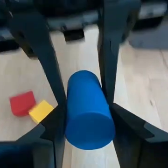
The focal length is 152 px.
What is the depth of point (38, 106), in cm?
21.8
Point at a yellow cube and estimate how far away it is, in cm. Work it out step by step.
Pixel: (40, 112)
Endpoints: (32, 119), (48, 103)
Apparent size = √((48 − 32)² + (119 − 103)²) = 23 px
Actual size ≈ 3.2 cm
Depth = focal length × actual size / apparent size = 152 × 3.2 / 23 = 21.1 cm
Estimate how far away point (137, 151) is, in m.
0.064
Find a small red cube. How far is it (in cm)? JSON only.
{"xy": [21, 102], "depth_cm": 23.0}
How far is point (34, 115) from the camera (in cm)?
21.0
